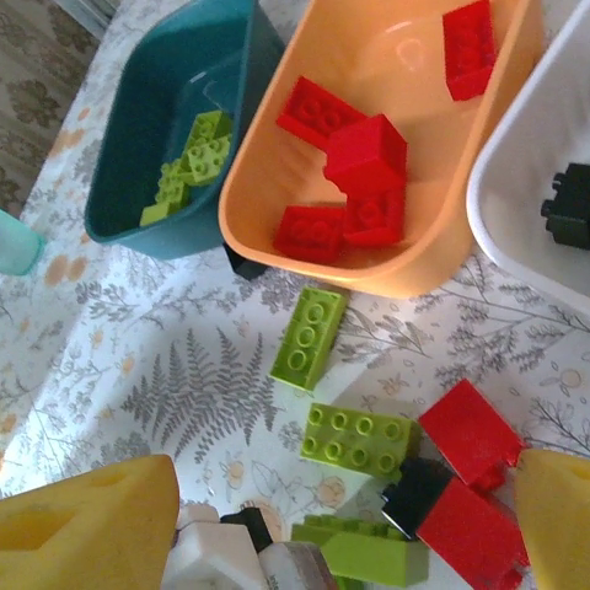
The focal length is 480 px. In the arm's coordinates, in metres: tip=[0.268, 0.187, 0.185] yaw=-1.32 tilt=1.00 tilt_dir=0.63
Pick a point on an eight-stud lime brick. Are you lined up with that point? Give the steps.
Eight-stud lime brick: at (352, 439)
Going straight down, the gripper lands at: (523, 505)
Offset right in the image ≈ -0.079 m
Offset up in the image ≈ 0.036 m
Image right, in the arm's axes = (cos(yaw), sin(yaw)) = (cos(-1.32), sin(-1.32)) = (0.248, -0.969)
Image up, in the arm's axes = (-sin(yaw), cos(yaw)) = (0.969, 0.248)
Move = offset right × image right + offset up × image up = -0.079 × (0.248, -0.969) + 0.036 × (0.969, 0.248) = (0.015, 0.085) m
Goal = tip + move = (0.268, 0.187) + (0.015, 0.085) = (0.283, 0.272) m
Length of the move = √(0.015² + 0.085²) = 0.086 m
Lined up (within 0.02 m)? 0.086 ≥ 0.02, so no
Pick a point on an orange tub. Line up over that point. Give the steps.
Orange tub: at (374, 52)
Going straight down, the gripper lands at: (523, 505)
Offset right in the image ≈ -0.049 m
Offset up in the image ≈ 0.331 m
Image right, in the arm's axes = (cos(yaw), sin(yaw)) = (cos(-1.32), sin(-1.32)) = (0.248, -0.969)
Image up, in the arm's axes = (-sin(yaw), cos(yaw)) = (0.969, 0.248)
Move = offset right × image right + offset up × image up = -0.049 × (0.248, -0.969) + 0.331 × (0.969, 0.248) = (0.309, 0.130) m
Goal = tip + move = (0.268, 0.187) + (0.309, 0.130) = (0.577, 0.317) m
Length of the move = √(0.309² + 0.130²) = 0.335 m
Lined up before the move (within 0.02 m)? 0.335 ≥ 0.02, so no
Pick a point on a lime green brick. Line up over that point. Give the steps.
Lime green brick: at (300, 365)
Going straight down, the gripper lands at: (523, 505)
Offset right in the image ≈ -0.117 m
Offset up in the image ≈ 0.086 m
Image right, in the arm's axes = (cos(yaw), sin(yaw)) = (cos(-1.32), sin(-1.32)) = (0.248, -0.969)
Image up, in the arm's axes = (-sin(yaw), cos(yaw)) = (0.969, 0.248)
Move = offset right × image right + offset up × image up = -0.117 × (0.248, -0.969) + 0.086 × (0.969, 0.248) = (0.054, 0.135) m
Goal = tip + move = (0.268, 0.187) + (0.054, 0.135) = (0.322, 0.322) m
Length of the move = √(0.054² + 0.135²) = 0.145 m
Lined up before the move (within 0.02 m)? 0.145 ≥ 0.02, so no
